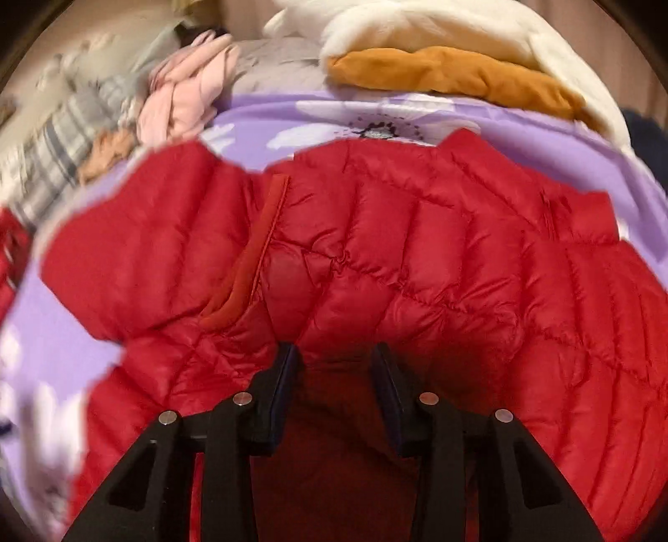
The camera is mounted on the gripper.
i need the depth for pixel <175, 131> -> ~311 mm
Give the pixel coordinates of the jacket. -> <417, 249>
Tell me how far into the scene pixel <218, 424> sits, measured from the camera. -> ~64 mm
